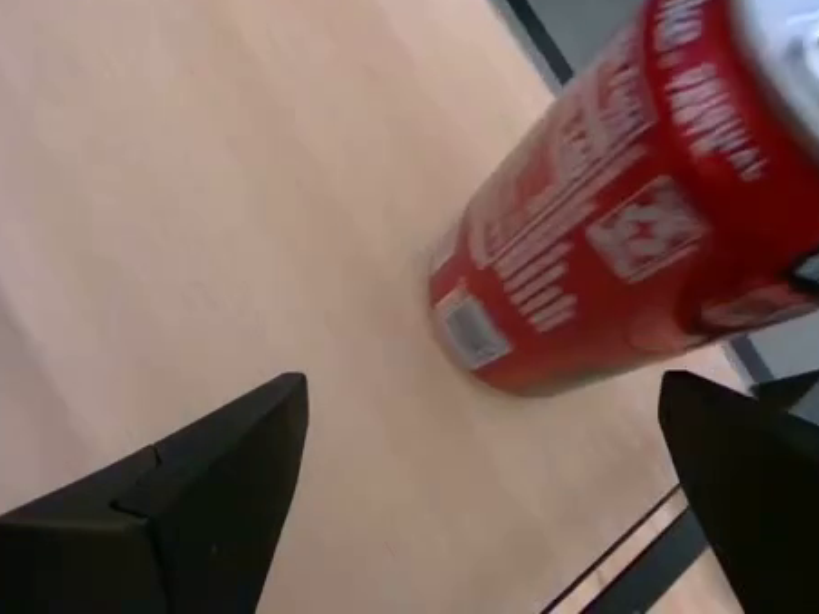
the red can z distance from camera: 3.7 inches
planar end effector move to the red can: 1.6 inches to the right, then 1.6 inches up
